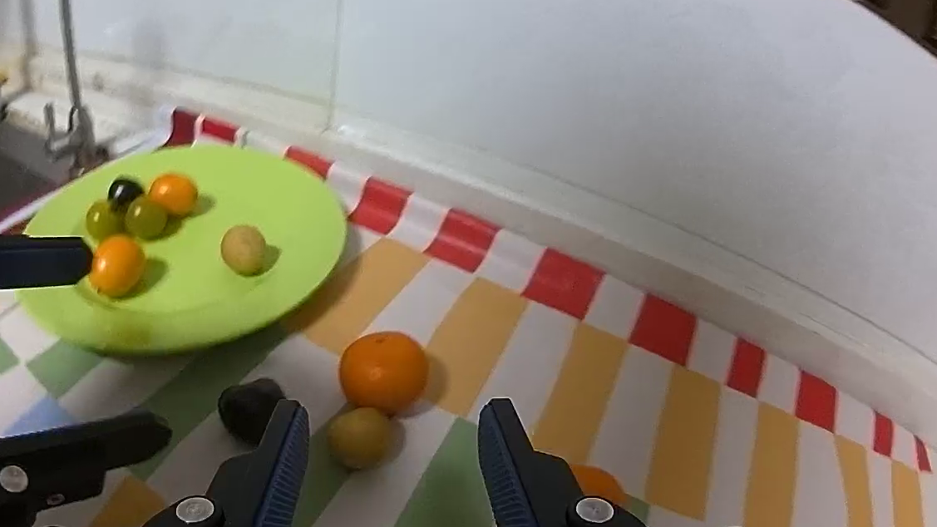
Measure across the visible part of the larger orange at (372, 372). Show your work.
Physical size ~ 4.0 cm
Edge pixels: (338, 372), (427, 372)
Size in pixels = 427 - 338 = 89 px
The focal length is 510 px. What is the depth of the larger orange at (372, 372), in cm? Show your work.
Distance = focal length * physical size / size in pixels = 510 * 4.0 / 89 = 22.9 cm
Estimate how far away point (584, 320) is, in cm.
30.6
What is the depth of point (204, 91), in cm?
41.5
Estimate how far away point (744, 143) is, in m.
0.25
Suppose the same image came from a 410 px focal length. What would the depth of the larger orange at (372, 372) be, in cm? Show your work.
Distance = focal length * physical size / size in pixels = 410 * 4.0 / 89 = 18.4 cm
